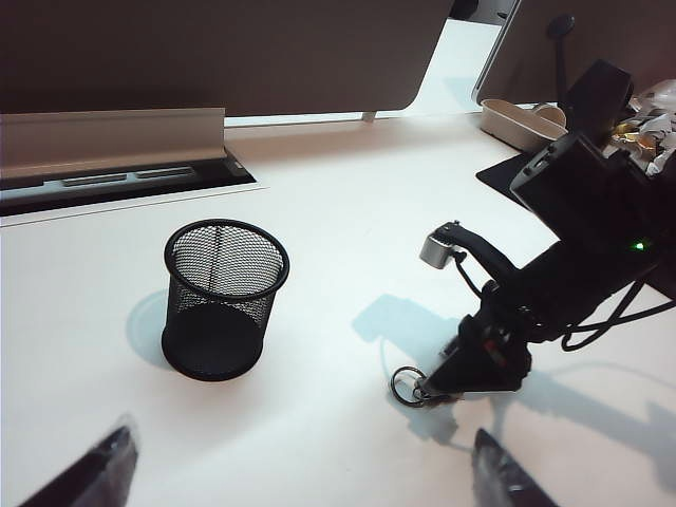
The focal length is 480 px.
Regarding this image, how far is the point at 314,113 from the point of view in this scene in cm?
79.6

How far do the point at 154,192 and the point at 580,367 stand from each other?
1.681ft

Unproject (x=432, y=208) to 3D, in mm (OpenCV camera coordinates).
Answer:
(126, -68, 708)

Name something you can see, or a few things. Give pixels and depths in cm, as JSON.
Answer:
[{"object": "basket", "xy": [223, 298], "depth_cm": 32.6}, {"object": "keys", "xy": [409, 386], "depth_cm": 43.4}]

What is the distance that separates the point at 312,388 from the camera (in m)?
0.404

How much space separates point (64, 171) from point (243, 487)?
0.415 metres

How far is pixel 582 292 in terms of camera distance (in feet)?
1.161

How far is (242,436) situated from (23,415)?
14.7cm

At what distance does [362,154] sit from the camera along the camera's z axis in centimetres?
78.7

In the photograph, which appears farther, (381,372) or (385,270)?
(385,270)

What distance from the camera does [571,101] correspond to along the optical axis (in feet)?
3.669

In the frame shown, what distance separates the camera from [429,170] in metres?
0.810

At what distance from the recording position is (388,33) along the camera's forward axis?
0.772 meters

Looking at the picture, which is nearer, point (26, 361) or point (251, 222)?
point (26, 361)

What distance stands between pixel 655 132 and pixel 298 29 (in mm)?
882

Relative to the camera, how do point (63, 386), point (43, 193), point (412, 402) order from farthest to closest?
point (43, 193), point (412, 402), point (63, 386)

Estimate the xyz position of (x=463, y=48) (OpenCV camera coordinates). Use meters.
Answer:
(0.388, -0.692, 1.611)

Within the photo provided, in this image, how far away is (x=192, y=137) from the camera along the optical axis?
637 mm
